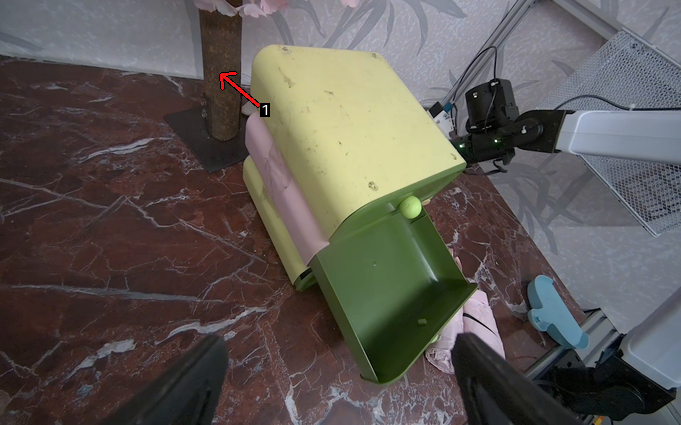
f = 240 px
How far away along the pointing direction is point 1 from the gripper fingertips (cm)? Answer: About 33.4 centimetres
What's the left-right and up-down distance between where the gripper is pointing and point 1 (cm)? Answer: Left by 17.2 centimetres; up by 9.9 centimetres
